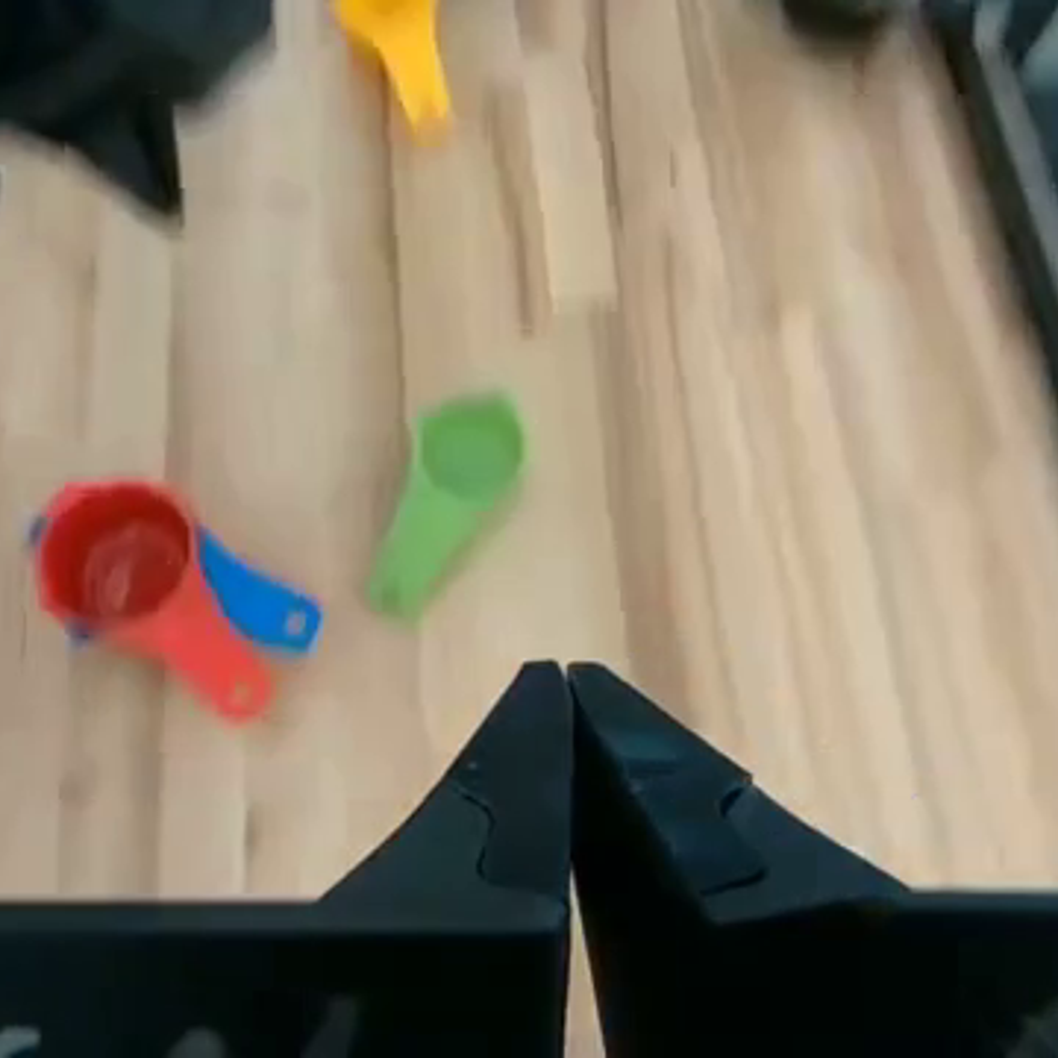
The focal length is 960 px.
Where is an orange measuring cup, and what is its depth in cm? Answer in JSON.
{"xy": [124, 589], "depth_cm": 49.1}
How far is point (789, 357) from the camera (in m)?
0.582
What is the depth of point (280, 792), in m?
0.485
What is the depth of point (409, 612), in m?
0.515
